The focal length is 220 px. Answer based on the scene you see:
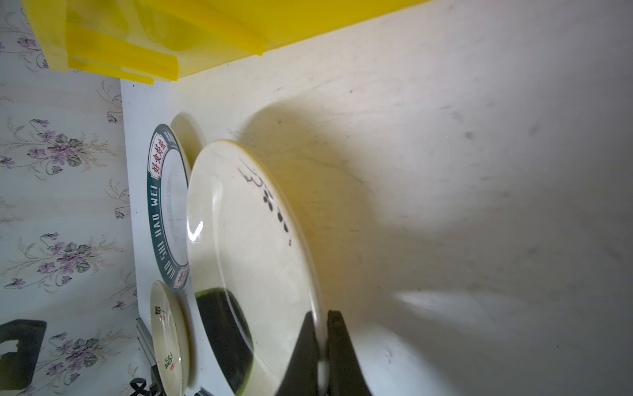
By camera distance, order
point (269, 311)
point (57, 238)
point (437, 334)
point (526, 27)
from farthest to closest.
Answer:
point (57, 238) > point (269, 311) > point (437, 334) > point (526, 27)

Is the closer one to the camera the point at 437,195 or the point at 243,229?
the point at 437,195

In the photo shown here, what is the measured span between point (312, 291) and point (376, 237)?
3.7 centimetres

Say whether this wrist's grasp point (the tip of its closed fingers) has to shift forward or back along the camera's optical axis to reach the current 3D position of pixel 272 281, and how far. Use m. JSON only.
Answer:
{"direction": "forward", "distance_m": 0.035}

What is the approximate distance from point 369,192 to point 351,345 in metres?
0.054

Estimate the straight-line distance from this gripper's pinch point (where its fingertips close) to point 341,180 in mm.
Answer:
59

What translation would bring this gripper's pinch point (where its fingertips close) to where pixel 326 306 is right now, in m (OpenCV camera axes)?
(0.004, 0.005, 0.026)

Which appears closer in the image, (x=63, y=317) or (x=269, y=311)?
(x=269, y=311)

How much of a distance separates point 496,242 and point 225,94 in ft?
0.627

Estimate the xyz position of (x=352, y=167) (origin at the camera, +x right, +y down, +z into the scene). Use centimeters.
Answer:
(1.4, -1.2, 10.0)

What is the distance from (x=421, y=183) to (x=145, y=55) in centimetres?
20.9

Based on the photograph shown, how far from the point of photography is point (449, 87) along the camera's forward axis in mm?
73

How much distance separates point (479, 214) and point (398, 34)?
6.7cm

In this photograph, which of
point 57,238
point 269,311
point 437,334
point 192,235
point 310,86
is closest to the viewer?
point 437,334

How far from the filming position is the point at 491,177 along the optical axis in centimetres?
6.8

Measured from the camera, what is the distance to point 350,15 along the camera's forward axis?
0.086 meters

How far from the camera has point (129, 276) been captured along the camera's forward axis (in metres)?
0.586

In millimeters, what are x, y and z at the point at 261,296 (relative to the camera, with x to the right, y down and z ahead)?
(-37, 59, 140)

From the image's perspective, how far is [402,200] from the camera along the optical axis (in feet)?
0.285

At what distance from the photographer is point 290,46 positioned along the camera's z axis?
0.121m

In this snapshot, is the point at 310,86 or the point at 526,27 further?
the point at 310,86

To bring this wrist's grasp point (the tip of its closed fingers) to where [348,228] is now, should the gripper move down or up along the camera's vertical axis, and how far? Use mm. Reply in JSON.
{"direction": "up", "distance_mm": 36}

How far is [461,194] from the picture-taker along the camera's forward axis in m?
0.074

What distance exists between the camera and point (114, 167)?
570 mm

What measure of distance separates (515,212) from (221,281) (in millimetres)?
183

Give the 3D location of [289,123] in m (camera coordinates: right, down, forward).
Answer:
(-0.018, -0.038, 0.126)

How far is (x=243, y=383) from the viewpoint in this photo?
0.142m
